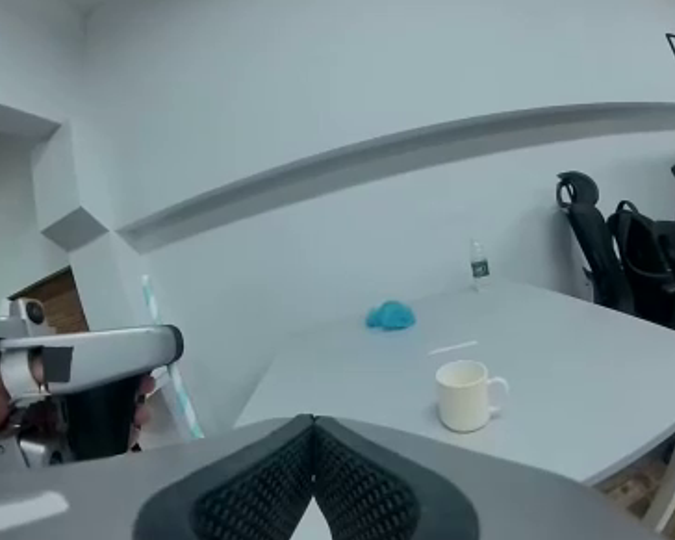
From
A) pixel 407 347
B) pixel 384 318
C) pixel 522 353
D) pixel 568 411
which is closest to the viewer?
pixel 568 411

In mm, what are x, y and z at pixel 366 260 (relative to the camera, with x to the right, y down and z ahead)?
(137, -45, 1334)

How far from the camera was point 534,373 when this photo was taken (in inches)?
18.47

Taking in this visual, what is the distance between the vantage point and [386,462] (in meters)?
0.07

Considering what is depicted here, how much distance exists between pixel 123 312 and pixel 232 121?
113.9 centimetres

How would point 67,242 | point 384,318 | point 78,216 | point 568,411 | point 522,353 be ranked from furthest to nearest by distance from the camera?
point 67,242 > point 78,216 > point 384,318 > point 522,353 > point 568,411

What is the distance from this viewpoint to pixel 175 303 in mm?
1385

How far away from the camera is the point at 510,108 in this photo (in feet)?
3.68

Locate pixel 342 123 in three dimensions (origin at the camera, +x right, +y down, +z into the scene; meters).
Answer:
(0.026, -0.639, 1.155)

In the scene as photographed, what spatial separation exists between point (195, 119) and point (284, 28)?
62.1 centimetres

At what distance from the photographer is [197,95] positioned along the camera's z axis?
3.801ft

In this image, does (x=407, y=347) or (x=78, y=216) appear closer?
(x=407, y=347)

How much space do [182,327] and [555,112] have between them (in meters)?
2.33

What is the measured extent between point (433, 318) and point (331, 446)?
0.93 meters

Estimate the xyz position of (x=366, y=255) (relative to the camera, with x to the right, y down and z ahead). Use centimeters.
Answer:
(13.7, -7.1, 133.3)

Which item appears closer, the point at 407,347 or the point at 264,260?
the point at 407,347

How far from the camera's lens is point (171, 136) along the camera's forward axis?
46.52 inches

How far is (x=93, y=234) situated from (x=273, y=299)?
1.08m

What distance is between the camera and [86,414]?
0.14m

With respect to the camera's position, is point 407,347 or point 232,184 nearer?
point 407,347

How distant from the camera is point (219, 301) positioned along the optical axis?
1.37 m

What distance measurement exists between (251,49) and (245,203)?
76.8 centimetres

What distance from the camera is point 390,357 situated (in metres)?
0.74
